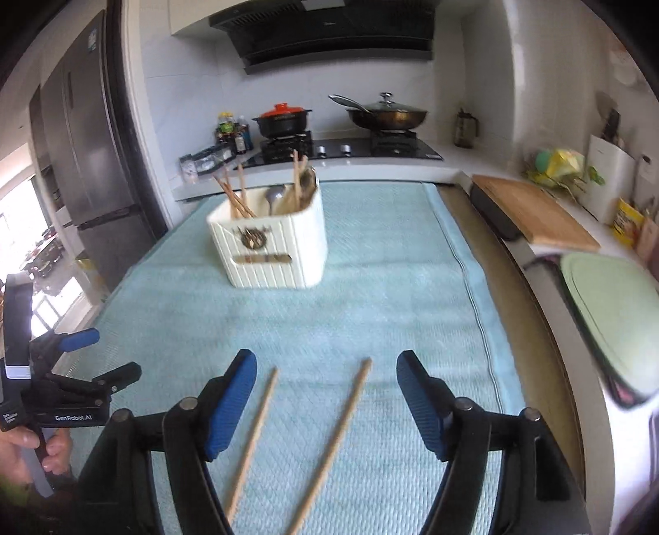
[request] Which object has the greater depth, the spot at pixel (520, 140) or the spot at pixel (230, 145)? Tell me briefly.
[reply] I think the spot at pixel (230, 145).
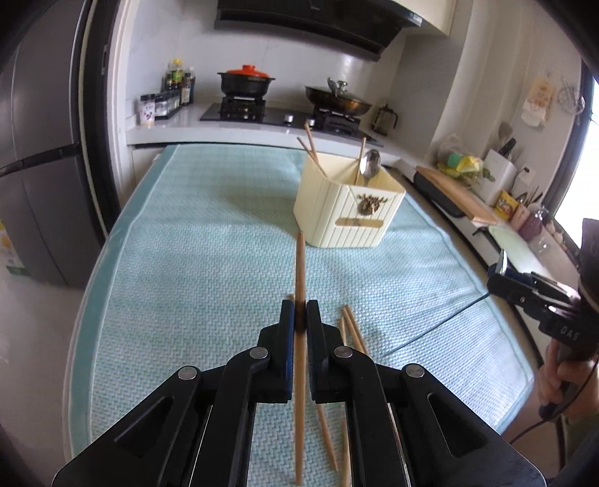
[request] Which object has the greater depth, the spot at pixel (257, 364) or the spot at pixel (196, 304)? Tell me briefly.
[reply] I think the spot at pixel (196, 304).
